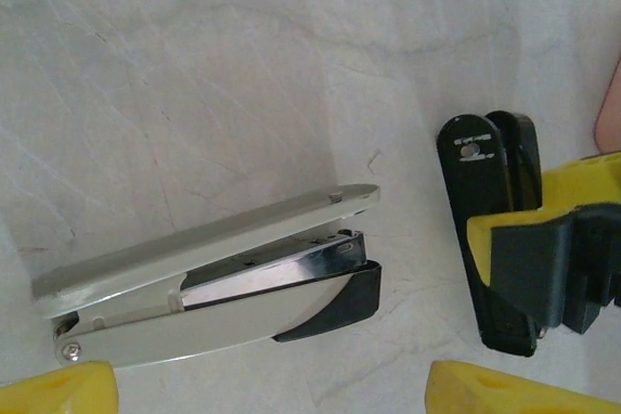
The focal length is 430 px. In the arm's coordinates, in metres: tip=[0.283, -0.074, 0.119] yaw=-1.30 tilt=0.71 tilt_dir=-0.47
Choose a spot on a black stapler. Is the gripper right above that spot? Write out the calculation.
Black stapler: at (496, 232)
Spot straight below the gripper: (168, 326)
Error right in the image ≈ 0.160 m
Error up in the image ≈ 0.034 m
Image right, in the arm's axes = (cos(yaw), sin(yaw)) = (cos(-1.30), sin(-1.30)) = (0.267, -0.964)
Image up, in the arm's axes = (-sin(yaw), cos(yaw)) = (0.964, 0.267)
Move = error right × image right + error up × image up = 0.160 × (0.267, -0.964) + 0.034 × (0.964, 0.267) = (0.075, -0.145) m
Goal = tip + move = (0.283, -0.074) + (0.075, -0.145) = (0.358, -0.219) m
Distance to move = √(0.075² + (-0.145)²) = 0.163 m
Lined up (within 0.02 m)? 0.163 ≥ 0.02, so no
